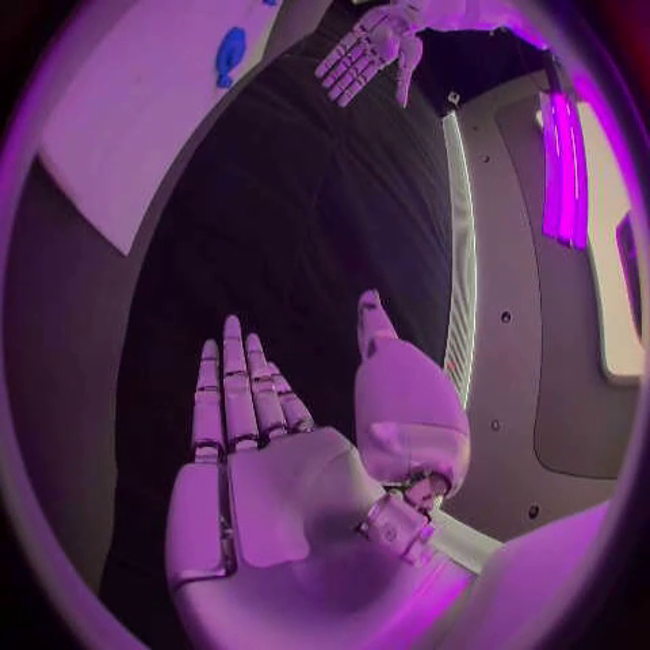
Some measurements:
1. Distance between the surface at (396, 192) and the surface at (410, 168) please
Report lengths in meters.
0.401 m.
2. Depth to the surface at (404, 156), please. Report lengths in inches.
45.0 in.
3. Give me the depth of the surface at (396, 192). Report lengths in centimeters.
107.0 cm.
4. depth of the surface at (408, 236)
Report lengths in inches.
44.8 in.
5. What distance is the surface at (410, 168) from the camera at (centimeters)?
118.9 cm.
